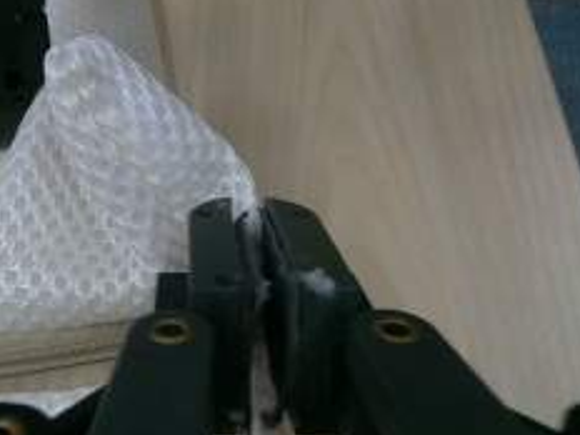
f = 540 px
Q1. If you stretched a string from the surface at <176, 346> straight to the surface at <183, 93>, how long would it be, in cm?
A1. about 13.7 cm

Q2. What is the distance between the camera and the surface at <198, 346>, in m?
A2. about 0.064 m

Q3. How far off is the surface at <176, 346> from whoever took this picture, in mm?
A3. about 64 mm

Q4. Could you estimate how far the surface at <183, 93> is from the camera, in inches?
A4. about 7.3 in

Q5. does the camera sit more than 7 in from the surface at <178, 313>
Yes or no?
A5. no

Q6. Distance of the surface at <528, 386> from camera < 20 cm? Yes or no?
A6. yes

